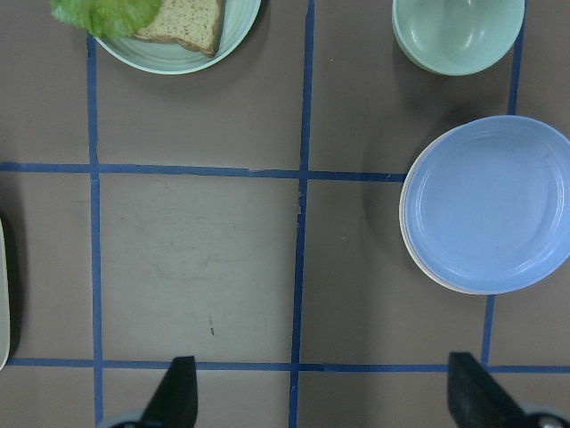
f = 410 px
How far off is the point at column 516, row 67 from the point at column 511, row 212?
A. 6.7 inches
B. 3.2 inches
Answer: A
In three-dimensional space, how far apart are the point at column 297, row 305 and the point at column 331, row 50?
A. 2.8 inches
B. 11.9 inches
C. 5.8 inches
Answer: B
Less than 40 inches between the lens and the point at column 511, row 212?
A. Yes
B. No
Answer: A
How far does the point at column 135, row 120 lie from the point of view of this shot?
A. 11.7 inches
B. 46.7 inches
C. 29.5 inches
D. 18.6 inches
Answer: D
